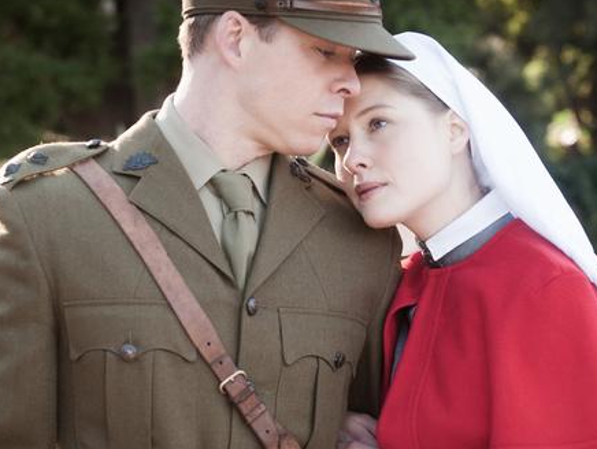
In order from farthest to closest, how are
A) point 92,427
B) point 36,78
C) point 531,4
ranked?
point 531,4 → point 36,78 → point 92,427

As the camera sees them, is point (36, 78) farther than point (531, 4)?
No

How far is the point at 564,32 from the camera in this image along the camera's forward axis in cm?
1774

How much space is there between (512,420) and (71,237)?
1055mm

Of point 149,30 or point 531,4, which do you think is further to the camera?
point 531,4

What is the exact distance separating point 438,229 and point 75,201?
89 centimetres

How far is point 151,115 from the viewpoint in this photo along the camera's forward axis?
9.55ft

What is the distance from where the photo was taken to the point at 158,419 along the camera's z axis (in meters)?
2.52

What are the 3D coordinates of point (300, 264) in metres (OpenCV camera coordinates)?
(0.00, 0.10, 2.75)

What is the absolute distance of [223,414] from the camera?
2580 mm

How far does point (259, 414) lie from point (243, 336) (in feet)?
0.59

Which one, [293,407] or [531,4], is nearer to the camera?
[293,407]

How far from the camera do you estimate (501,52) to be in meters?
23.3

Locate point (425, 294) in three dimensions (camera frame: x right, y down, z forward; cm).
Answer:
(31, 17, 285)

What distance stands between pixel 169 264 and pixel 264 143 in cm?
42

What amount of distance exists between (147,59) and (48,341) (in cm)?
973

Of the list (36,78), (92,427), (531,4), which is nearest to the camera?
(92,427)

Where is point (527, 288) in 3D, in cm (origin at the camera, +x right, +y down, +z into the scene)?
(52, 14, 262)

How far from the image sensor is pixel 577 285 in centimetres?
260

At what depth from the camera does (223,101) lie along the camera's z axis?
9.17ft

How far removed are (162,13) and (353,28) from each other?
949 cm

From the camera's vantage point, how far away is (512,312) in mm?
2611

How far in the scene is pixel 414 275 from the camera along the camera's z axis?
9.73 ft
